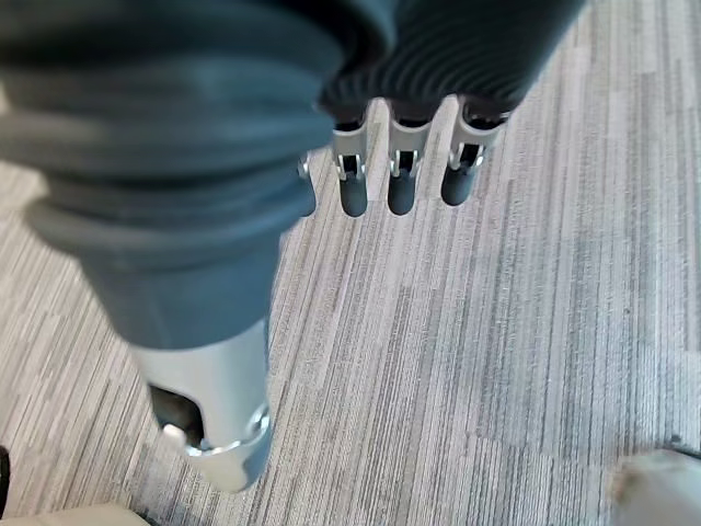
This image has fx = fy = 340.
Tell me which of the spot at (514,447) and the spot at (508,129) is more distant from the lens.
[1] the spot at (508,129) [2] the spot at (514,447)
1
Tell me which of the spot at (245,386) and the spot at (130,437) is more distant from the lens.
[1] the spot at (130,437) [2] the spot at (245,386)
1
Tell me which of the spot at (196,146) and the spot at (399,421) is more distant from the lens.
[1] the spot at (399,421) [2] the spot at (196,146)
1
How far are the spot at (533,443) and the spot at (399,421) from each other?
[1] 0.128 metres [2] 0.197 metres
2
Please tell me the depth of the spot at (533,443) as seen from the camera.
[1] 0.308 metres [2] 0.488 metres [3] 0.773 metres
2
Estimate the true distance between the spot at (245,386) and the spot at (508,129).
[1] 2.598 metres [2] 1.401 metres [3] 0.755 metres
3
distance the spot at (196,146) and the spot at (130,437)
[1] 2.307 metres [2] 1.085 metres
2
